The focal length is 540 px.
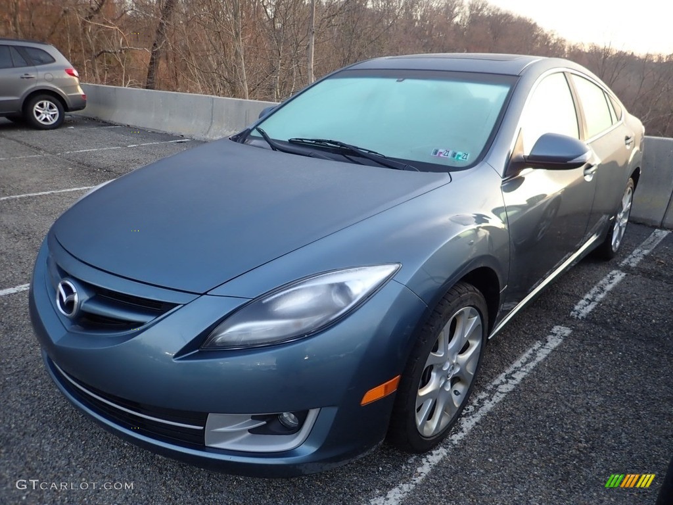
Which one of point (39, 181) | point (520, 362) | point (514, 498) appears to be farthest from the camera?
point (39, 181)

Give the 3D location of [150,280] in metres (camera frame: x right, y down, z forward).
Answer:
(-0.64, 0.10, 1.86)

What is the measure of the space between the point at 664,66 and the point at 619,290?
14.4 m

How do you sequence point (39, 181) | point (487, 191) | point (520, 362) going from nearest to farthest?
point (487, 191) → point (520, 362) → point (39, 181)

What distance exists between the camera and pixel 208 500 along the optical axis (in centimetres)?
202

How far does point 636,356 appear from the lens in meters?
3.14

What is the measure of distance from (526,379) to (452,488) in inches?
38.4

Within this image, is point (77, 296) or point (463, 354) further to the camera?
point (463, 354)

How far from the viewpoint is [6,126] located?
10.8 meters

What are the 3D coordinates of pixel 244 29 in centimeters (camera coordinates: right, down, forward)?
(-256, -622, 1512)

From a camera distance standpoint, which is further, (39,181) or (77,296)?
(39,181)

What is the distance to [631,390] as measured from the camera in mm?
2803

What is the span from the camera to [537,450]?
233 cm

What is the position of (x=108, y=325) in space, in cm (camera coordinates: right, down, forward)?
(-80, 25, 190)

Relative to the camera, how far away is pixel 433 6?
22.4 m

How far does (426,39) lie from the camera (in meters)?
22.4

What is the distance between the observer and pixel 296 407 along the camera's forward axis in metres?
1.74

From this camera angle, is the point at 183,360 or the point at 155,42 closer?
the point at 183,360

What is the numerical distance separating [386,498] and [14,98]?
35.1 ft

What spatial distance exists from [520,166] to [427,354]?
1147 millimetres

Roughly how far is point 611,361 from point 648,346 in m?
0.37

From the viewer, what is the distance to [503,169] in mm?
2568

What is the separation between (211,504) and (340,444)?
566 mm
